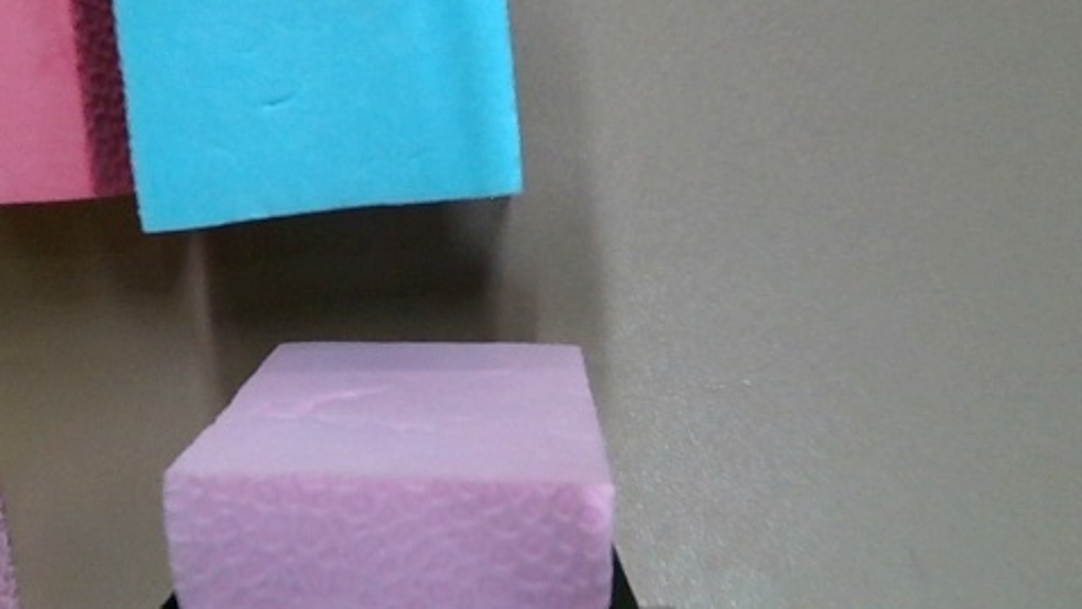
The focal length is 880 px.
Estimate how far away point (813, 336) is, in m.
0.198
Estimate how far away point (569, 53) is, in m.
0.193
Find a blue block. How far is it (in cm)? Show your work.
Pixel: (308, 19)
Edge pixels: (119, 43), (506, 0)
Span in pixels = sqrt((506 - 119)^2 + (43 - 0)^2) = 389 px
Physical span: about 6.0 cm
Depth = focal length * physical span / span in pixels = 880 * 6.0 / 389 = 13.6 cm
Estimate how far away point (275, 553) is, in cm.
11.2
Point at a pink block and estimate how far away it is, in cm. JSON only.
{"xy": [394, 562], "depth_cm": 11.1}
